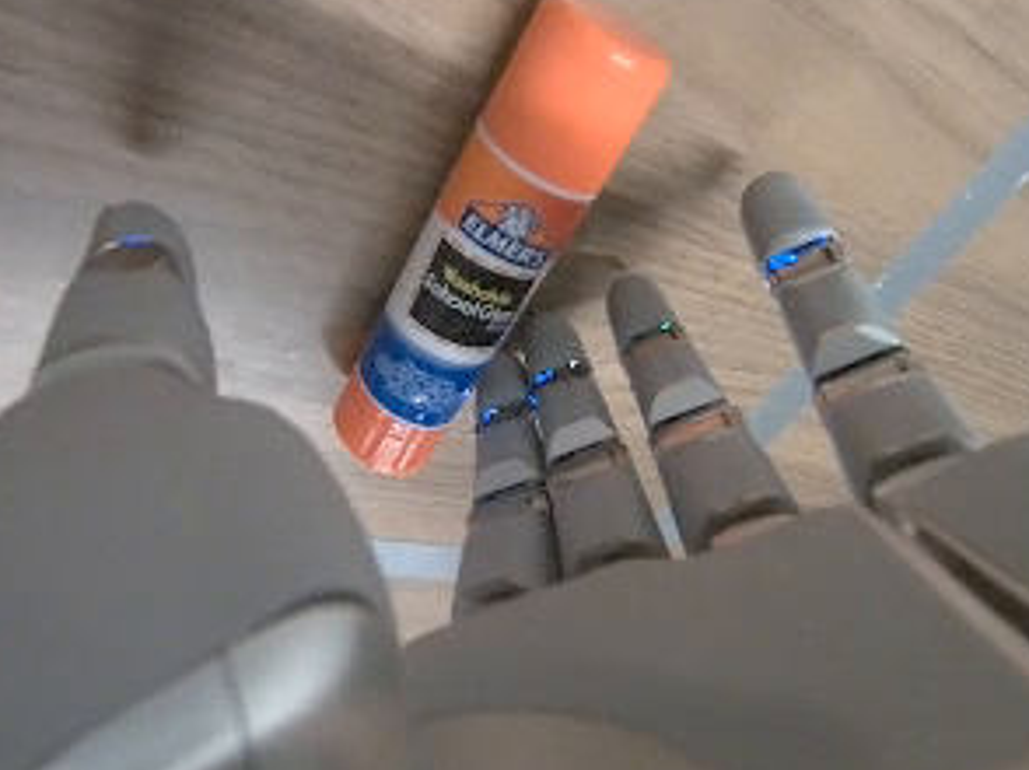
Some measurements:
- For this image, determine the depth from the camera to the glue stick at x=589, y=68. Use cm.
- Approximately 13.6 cm.
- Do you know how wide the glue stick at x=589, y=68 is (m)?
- Somewhere near 0.026 m.
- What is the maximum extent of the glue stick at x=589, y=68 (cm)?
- 10.4 cm end to end.
